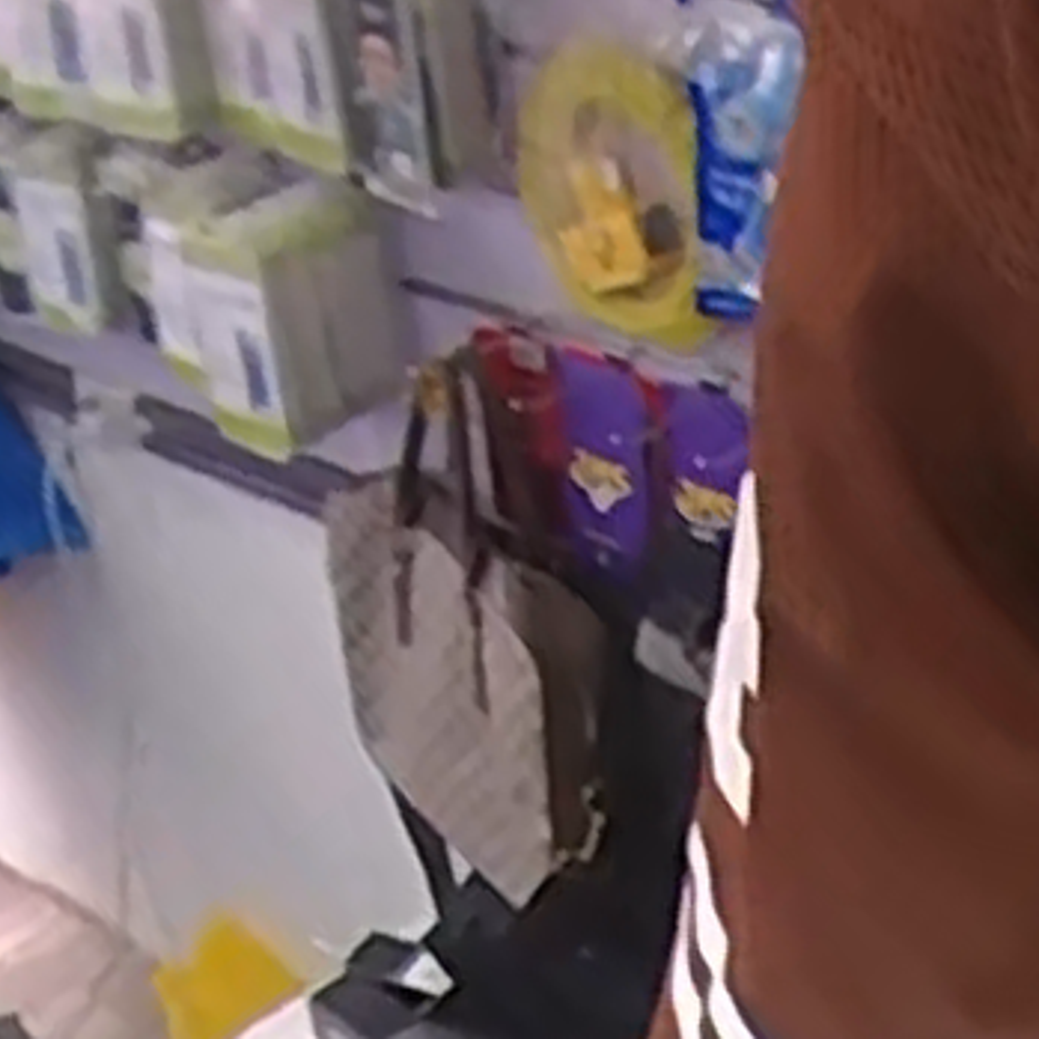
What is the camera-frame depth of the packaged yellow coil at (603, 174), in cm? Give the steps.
Edges: (595, 36), (627, 334)
Physical span across the view: about 19.5 cm
Apparent span = sqrt((627 - 595)^2 + (334 - 36)^2) = 300 px
Focal length: about 1950 px
Depth = focal length * physical span / apparent span = 1950 * 19.5 / 300 = 126.8 cm
